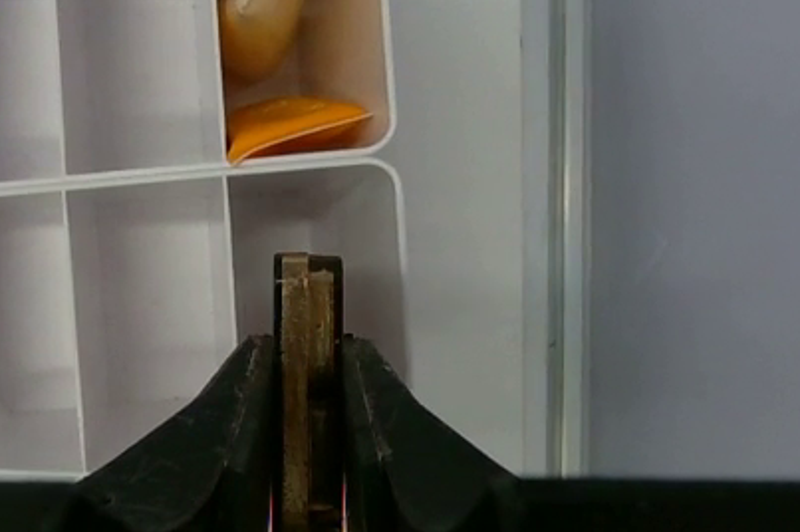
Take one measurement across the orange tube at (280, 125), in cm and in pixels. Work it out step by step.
Actual span: about 4.2 cm
Edges: (232, 136), (364, 107)
Span in the image = sqrt((364 - 232)^2 + (136 - 107)^2) = 135 px
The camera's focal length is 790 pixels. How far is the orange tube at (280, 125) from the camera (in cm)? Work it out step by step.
Distance from the camera = focal length * actual span / span in the image = 790 * 4.2 / 135 = 24.6 cm
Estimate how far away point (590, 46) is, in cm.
40.2
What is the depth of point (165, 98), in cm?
33.9
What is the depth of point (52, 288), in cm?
33.0
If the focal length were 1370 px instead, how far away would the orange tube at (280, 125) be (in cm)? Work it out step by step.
Distance from the camera = focal length * actual span / span in the image = 1370 * 4.2 / 135 = 42.6 cm
